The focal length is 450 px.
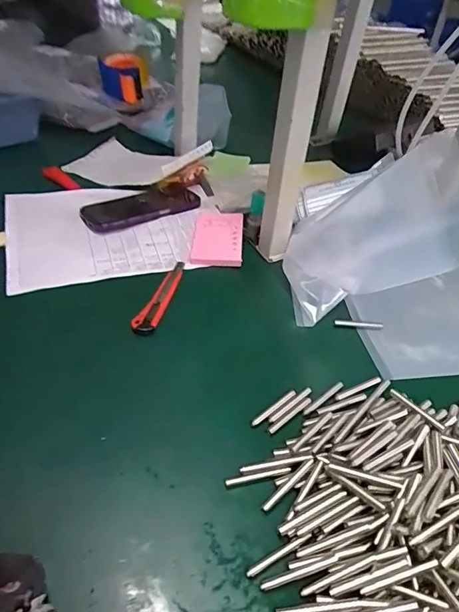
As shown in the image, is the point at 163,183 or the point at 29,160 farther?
the point at 29,160

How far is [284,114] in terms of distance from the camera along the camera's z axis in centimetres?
51.2

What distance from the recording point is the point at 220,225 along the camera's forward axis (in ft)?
2.096

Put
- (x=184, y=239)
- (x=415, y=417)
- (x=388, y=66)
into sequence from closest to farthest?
(x=415, y=417) < (x=184, y=239) < (x=388, y=66)

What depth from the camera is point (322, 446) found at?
0.407m

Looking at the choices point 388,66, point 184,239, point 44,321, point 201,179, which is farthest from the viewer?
point 388,66

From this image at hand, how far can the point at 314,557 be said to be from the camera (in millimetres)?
337

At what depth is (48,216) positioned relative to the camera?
644 millimetres

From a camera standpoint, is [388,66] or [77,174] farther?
[388,66]

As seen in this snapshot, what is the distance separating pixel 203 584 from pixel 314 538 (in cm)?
9.1

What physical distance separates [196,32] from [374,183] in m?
0.383

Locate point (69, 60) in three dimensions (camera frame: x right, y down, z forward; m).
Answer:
(-0.391, -0.600, 1.097)

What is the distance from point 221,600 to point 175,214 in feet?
1.625

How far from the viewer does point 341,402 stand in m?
0.447

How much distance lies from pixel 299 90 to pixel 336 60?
1.625 feet

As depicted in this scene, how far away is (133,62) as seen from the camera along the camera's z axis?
939mm

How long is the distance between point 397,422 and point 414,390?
0.267ft

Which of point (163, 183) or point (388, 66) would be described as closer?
point (163, 183)

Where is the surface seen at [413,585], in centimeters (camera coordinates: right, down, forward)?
(13.0, 19.8, 31.7)

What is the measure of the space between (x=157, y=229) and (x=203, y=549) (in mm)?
436

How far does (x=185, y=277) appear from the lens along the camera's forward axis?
58.0 cm

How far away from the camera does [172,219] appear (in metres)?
0.665

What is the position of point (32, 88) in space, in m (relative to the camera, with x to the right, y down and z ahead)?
(-0.336, -0.371, 0.767)
